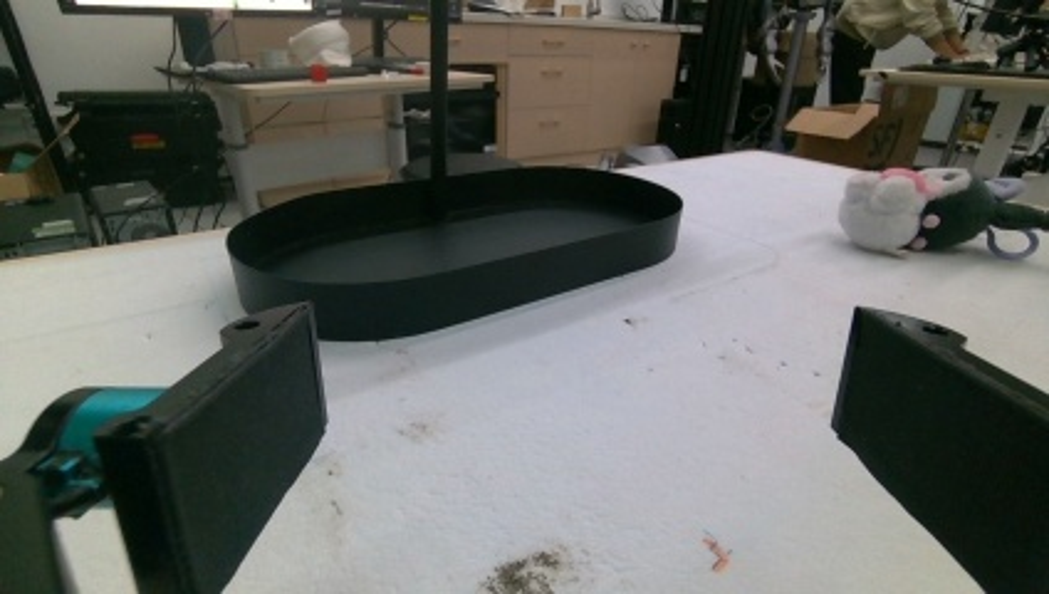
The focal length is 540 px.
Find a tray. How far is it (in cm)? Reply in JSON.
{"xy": [414, 256], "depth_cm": 34.7}
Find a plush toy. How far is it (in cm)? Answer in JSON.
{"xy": [926, 209], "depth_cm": 36.7}
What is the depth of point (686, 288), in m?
0.317
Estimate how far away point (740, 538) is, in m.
0.160
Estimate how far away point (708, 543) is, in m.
0.158
